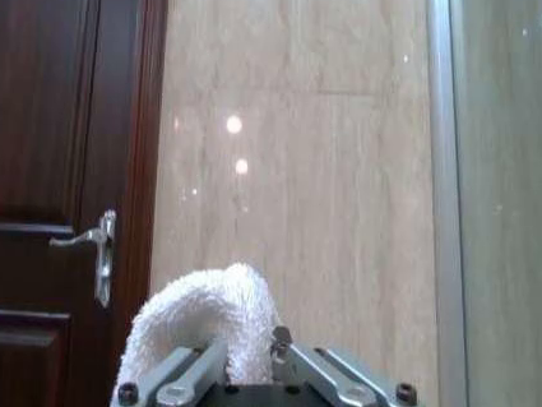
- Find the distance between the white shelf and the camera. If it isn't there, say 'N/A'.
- N/A
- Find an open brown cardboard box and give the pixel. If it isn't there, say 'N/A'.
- N/A
